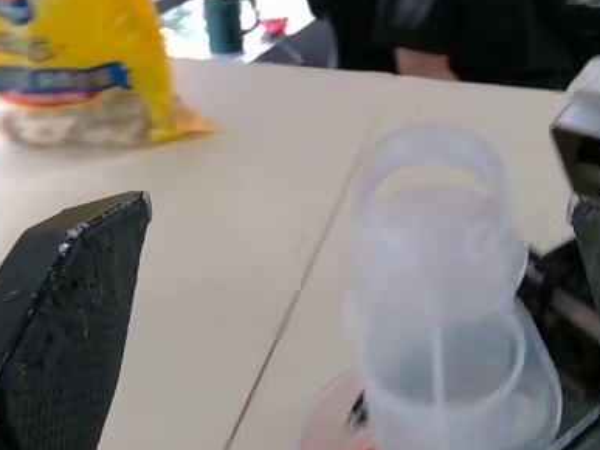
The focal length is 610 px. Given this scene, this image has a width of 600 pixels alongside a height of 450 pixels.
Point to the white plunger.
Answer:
[439,259]

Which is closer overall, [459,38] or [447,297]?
[447,297]

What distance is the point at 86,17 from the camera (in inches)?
19.30

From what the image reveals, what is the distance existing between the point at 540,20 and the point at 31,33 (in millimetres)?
752

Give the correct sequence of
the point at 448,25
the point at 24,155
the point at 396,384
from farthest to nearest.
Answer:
the point at 448,25 > the point at 24,155 > the point at 396,384

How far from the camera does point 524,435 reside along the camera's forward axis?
0.140 meters

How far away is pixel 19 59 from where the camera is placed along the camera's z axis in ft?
1.641

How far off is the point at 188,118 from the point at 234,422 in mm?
335

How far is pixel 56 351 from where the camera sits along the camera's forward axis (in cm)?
6.8

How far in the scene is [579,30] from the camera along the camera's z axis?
94.6cm

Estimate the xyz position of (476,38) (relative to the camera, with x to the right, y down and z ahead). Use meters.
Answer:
(0.273, -0.289, 0.919)

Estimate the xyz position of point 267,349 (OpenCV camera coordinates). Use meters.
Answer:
(-0.020, 0.076, 0.384)

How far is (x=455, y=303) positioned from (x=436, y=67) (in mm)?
859

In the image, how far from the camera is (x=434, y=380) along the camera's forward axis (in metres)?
0.134

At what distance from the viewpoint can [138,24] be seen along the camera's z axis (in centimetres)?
52.0

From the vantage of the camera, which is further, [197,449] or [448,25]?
[448,25]

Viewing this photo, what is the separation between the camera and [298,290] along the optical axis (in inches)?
16.75
